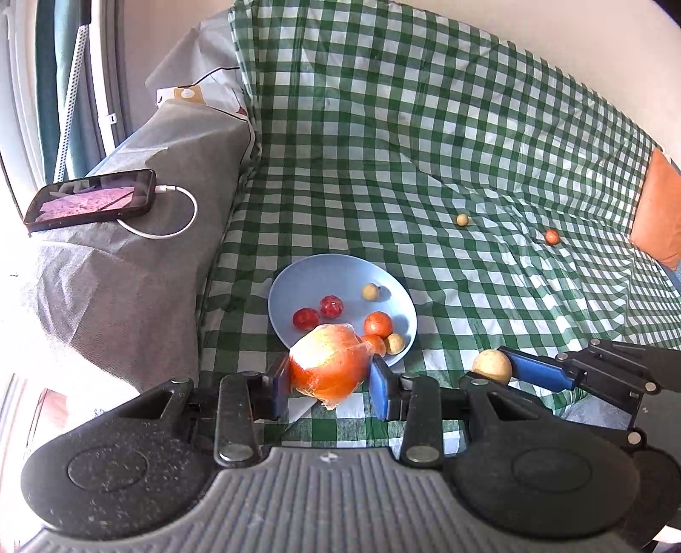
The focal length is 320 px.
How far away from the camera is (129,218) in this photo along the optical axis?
0.881ft

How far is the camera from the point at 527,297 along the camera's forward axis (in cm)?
52.0

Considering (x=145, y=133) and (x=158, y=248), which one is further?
(x=145, y=133)

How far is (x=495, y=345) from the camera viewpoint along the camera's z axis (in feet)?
1.404

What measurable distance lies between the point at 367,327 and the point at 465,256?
29.1 centimetres

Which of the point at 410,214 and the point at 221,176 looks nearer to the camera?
the point at 221,176

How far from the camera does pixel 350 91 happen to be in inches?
24.09

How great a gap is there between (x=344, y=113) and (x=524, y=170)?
0.520 m

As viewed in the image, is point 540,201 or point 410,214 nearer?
point 410,214

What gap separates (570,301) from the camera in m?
0.525

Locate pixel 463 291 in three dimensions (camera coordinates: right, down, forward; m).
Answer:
(0.222, 0.012, 0.502)

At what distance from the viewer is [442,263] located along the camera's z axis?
21.32 inches

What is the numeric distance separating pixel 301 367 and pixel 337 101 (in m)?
0.658

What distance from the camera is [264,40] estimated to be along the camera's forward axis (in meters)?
0.536

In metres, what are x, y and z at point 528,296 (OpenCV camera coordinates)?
(0.376, 0.024, 0.523)

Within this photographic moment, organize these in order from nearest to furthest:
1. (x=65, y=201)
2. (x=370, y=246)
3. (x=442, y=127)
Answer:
(x=65, y=201)
(x=370, y=246)
(x=442, y=127)

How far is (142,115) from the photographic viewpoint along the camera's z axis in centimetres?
78.5

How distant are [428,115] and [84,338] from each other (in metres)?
0.775

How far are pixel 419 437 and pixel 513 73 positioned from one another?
2.939ft

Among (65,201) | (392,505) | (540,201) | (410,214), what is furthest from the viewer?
(540,201)

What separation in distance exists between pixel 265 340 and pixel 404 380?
298 mm

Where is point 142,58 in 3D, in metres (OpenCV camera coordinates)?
(-0.580, -0.691, 0.652)

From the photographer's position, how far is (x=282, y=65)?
0.570m
